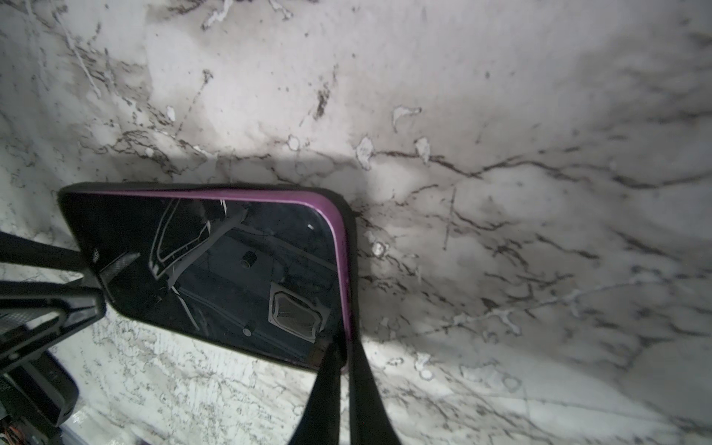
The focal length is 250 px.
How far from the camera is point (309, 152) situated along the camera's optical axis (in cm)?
9.0

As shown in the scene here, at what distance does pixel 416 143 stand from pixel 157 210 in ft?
0.355

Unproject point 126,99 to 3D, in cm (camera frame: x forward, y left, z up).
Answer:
(11.2, 9.9, 4.9)

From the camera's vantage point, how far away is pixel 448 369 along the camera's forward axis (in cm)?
9.5

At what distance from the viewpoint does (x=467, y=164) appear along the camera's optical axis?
75 mm

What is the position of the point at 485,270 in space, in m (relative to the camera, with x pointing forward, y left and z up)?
(0.081, -0.046, -0.017)

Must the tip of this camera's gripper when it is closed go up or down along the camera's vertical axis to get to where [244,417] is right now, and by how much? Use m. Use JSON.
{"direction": "down", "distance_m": 0.062}

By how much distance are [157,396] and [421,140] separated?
0.233 metres

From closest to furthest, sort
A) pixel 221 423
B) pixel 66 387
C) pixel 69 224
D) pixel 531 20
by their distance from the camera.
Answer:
pixel 531 20 < pixel 69 224 < pixel 221 423 < pixel 66 387

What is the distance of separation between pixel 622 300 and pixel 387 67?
93 mm

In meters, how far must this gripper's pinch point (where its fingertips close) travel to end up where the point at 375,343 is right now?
0.016

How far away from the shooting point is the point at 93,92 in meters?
0.118

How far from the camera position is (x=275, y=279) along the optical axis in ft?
0.327

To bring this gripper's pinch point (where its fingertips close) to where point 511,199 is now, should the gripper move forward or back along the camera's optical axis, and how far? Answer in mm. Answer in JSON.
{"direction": "back", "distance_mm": 21}

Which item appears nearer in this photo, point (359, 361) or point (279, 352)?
point (359, 361)

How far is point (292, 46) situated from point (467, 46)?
0.053 m

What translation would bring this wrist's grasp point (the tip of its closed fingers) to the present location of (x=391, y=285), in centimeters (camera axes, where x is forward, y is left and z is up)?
(-0.1, -1.8, 2.6)

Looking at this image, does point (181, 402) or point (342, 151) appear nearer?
point (342, 151)

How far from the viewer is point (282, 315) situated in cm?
10.4

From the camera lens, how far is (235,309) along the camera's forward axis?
0.111m

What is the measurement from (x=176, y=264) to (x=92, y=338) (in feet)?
0.481

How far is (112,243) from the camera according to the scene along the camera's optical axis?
0.121 m

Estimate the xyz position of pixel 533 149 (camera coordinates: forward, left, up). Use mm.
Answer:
(68, -52, 17)

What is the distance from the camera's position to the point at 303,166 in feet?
0.303

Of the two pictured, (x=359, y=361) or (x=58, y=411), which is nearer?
(x=359, y=361)

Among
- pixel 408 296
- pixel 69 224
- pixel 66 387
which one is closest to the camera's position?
pixel 408 296

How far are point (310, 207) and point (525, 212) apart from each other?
0.065 metres
